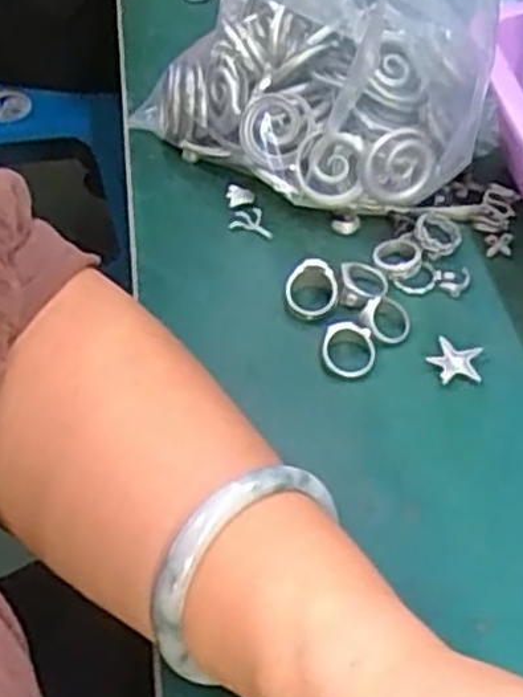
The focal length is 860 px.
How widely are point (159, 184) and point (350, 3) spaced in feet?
0.451

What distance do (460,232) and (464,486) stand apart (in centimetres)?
14.4

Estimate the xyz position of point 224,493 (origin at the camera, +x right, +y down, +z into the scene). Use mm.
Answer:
(-10, 42, 258)

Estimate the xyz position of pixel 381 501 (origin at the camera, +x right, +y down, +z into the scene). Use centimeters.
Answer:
(4.7, 5.8, 33.4)

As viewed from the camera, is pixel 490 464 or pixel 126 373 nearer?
pixel 126 373

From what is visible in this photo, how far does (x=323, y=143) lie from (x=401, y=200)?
0.158 feet

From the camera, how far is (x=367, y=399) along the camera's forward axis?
365 mm

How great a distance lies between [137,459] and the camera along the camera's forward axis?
27.1cm

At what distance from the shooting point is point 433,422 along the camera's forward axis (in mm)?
358

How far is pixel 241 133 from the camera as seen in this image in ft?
1.403

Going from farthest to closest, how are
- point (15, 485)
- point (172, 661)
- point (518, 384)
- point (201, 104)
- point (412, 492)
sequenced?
point (201, 104) → point (518, 384) → point (412, 492) → point (15, 485) → point (172, 661)

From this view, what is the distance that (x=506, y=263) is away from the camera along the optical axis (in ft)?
1.387

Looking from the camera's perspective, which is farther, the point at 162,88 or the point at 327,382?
the point at 162,88

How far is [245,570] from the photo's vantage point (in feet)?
0.795

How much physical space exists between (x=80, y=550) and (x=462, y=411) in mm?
166

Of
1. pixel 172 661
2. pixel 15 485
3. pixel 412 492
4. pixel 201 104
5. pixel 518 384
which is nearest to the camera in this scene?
pixel 172 661

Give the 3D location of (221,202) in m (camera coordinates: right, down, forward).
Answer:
(-0.021, -0.076, 0.447)

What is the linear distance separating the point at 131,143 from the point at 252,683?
323mm

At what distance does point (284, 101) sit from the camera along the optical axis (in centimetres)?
41.4

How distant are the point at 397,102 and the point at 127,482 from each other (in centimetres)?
23.7

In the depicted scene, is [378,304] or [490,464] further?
[378,304]

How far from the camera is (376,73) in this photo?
40.2cm

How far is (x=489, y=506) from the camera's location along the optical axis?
1.091 ft
